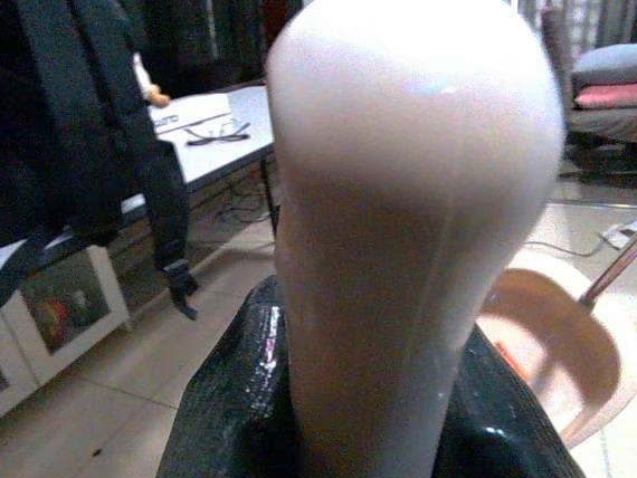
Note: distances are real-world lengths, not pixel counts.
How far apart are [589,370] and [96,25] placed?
62.7 centimetres

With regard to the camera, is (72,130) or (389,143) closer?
(389,143)

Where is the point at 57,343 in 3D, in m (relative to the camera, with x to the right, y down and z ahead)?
(-0.664, 0.266, 1.120)

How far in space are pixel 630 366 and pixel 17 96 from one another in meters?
0.66

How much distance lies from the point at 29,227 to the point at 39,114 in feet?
0.40

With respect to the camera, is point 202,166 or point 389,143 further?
point 202,166

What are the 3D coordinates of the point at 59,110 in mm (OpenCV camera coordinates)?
(-239, -119, 412)

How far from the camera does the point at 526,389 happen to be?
0.07 m

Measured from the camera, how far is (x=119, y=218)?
484 millimetres

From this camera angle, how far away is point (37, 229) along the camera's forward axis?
0.47 metres

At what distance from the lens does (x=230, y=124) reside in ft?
3.21

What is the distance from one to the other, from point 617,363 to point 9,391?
3.854 feet

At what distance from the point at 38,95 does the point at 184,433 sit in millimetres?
456

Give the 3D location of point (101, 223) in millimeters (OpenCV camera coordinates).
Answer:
(-231, -16, 473)

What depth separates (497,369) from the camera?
0.06 m

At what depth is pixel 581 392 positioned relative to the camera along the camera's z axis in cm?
50.6

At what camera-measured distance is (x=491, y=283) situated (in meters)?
0.06

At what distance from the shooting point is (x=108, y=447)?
0.97m

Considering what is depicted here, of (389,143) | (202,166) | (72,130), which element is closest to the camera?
(389,143)

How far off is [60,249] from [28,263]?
0.04m

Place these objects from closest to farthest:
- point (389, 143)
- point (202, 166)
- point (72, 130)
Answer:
point (389, 143), point (72, 130), point (202, 166)

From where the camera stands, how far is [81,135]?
0.43 m

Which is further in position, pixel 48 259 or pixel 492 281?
pixel 48 259
